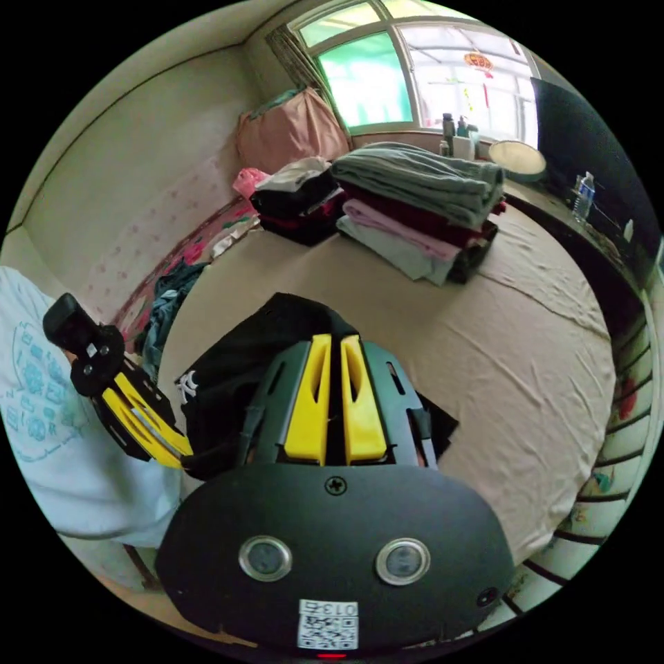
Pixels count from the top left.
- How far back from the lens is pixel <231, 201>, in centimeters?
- About 219 cm.
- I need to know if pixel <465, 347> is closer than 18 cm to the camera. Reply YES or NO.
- NO.
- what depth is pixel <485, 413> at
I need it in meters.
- About 0.27 m.
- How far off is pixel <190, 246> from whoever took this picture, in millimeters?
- About 1771 mm.
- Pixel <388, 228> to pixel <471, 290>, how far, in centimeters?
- About 27 cm.
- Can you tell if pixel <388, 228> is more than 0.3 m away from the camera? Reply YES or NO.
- YES.
